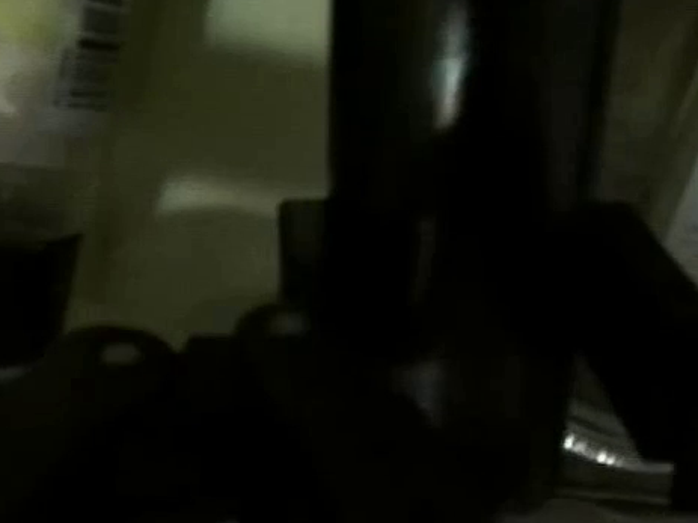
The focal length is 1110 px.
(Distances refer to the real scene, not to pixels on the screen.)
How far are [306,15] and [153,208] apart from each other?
46mm

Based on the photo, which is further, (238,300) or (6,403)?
(238,300)

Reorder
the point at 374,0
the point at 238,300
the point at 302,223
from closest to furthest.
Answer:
1. the point at 374,0
2. the point at 302,223
3. the point at 238,300

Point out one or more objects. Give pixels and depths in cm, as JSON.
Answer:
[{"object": "black bottle", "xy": [468, 42], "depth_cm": 13.1}]

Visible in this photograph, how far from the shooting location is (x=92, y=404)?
10.9cm

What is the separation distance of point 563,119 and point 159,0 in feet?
0.281

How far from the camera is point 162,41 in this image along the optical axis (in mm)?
194

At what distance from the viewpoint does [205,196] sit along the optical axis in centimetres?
20.4

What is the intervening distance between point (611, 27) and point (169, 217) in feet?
0.309

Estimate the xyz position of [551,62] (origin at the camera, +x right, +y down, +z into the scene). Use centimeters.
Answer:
(2.4, -2.4, 13.4)

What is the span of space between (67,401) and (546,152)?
66mm

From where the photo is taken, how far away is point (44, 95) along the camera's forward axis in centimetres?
15.1

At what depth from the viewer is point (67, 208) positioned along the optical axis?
16.1cm

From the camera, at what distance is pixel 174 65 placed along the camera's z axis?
0.643 feet

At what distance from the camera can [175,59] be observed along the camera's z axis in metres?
0.196

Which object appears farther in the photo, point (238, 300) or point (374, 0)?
point (238, 300)

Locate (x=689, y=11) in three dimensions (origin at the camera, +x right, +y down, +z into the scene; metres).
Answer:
(0.053, -0.039, 0.176)

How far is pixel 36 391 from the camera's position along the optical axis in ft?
0.365
